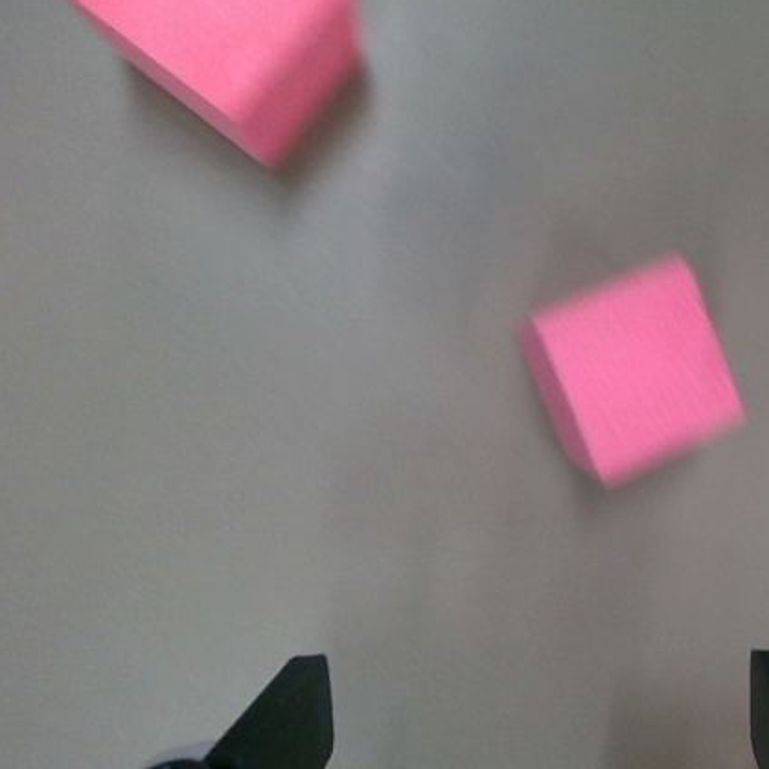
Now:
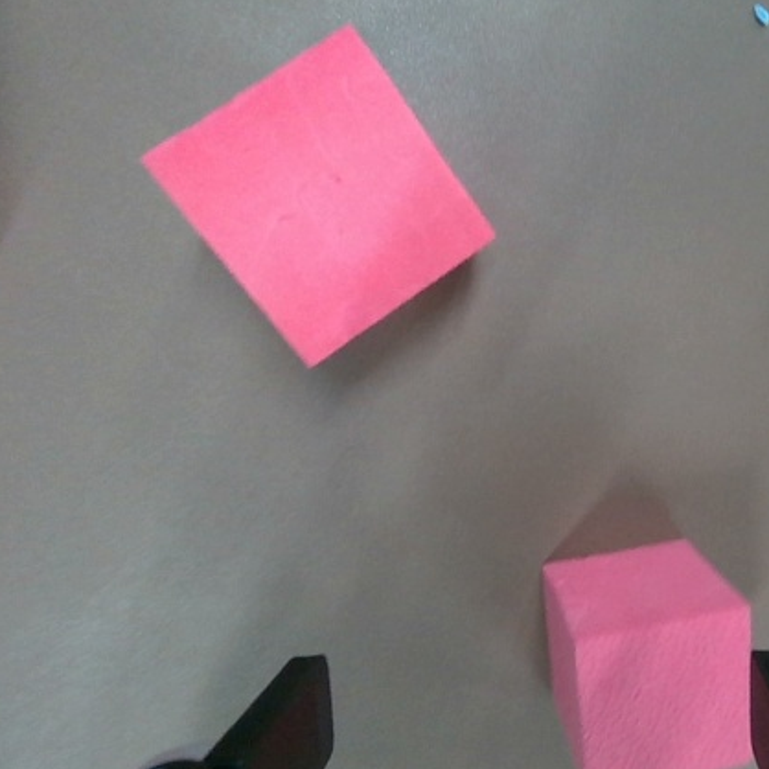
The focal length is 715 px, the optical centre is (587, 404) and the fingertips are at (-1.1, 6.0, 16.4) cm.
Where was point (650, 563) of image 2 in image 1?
[621, 288]
